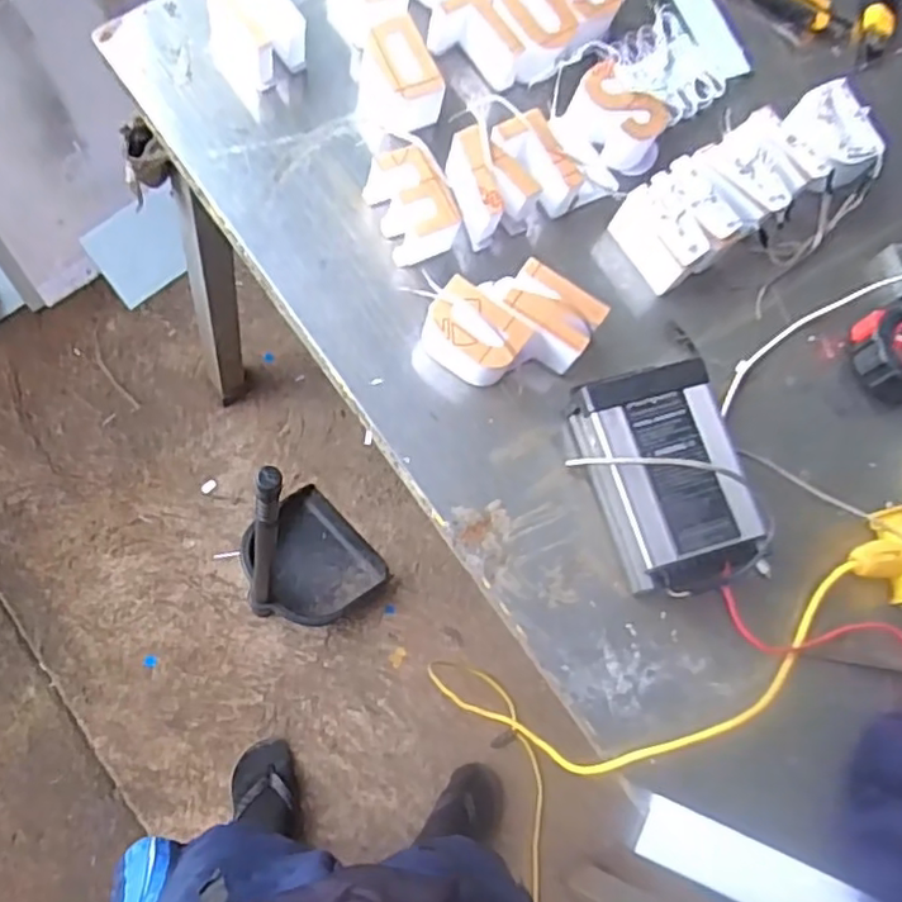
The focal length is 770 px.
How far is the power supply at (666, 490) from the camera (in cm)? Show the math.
Edge pixels: (618, 376), (702, 591)
Real size ≈ 19.5 cm
Apparent size = √((702 − 618)² + (591 − 376)²) = 231 px
Distance = focal length × real size / apparent size = 770 × 19.5 / 231 = 65.0 cm
